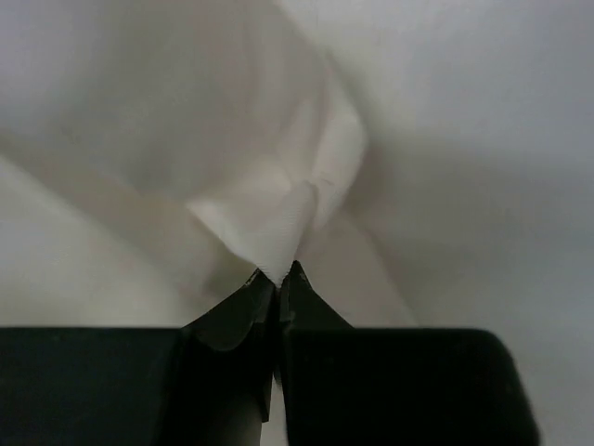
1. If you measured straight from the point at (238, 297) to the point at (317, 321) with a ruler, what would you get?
about 0.027 metres
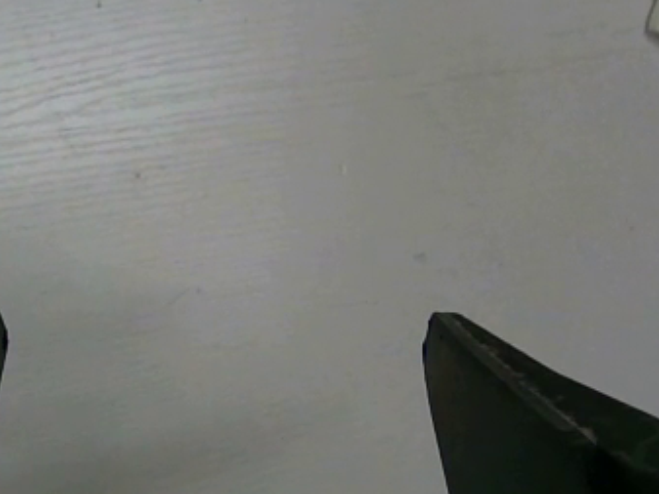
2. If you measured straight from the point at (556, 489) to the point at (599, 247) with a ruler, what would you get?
about 0.314 metres
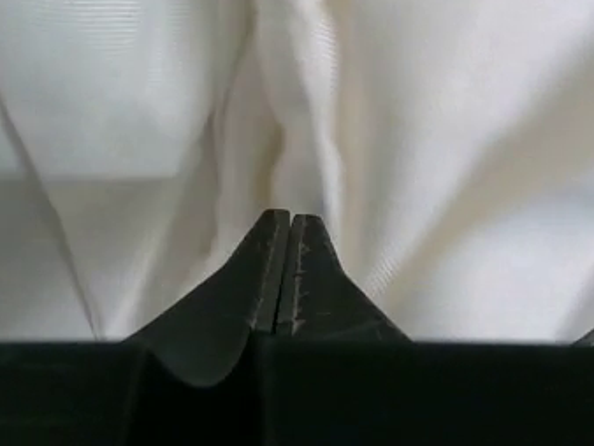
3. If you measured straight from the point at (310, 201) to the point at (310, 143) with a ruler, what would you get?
about 0.014 metres
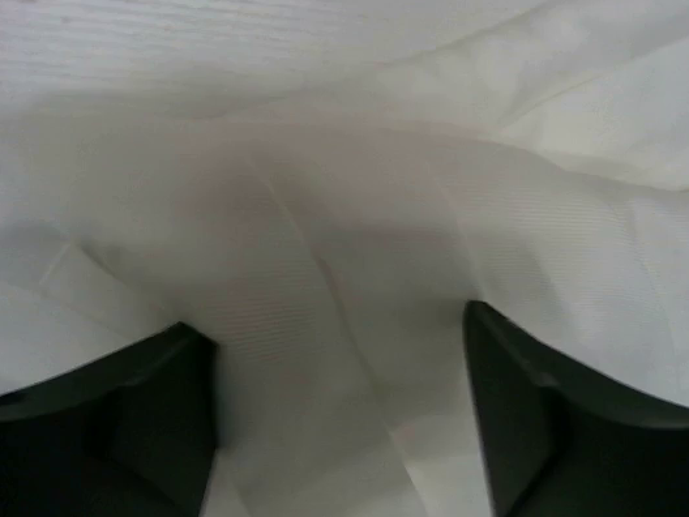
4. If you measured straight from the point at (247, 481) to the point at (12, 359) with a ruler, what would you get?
about 0.088 metres
